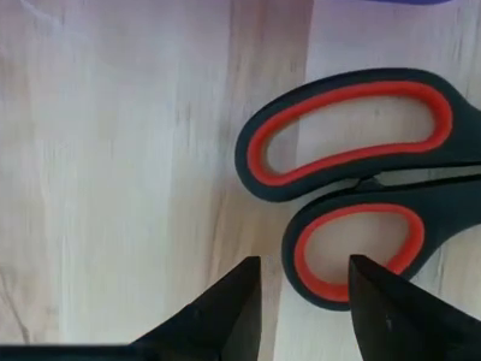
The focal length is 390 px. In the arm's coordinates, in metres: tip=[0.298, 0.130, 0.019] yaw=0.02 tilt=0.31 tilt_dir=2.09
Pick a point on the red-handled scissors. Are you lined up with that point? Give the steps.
Red-handled scissors: at (414, 166)
Going straight down, the gripper lands at: (314, 257)
Offset right in the image ≈ 0.031 m
Offset up in the image ≈ 0.030 m
Image right, in the arm's axes = (cos(yaw), sin(yaw)) = (cos(0.02), sin(0.02)) = (1.000, 0.020)
Image up, in the arm's axes = (-sin(yaw), cos(yaw)) = (-0.020, 1.000)
Move = offset right × image right + offset up × image up = 0.031 × (1.000, 0.020) + 0.030 × (-0.020, 1.000) = (0.030, 0.031) m
Goal = tip + move = (0.298, 0.130) + (0.030, 0.031) = (0.328, 0.161) m
Distance to move = √(0.030² + 0.031²) = 0.043 m
Lined up (within 0.02 m)? 0.043 ≥ 0.02, so no
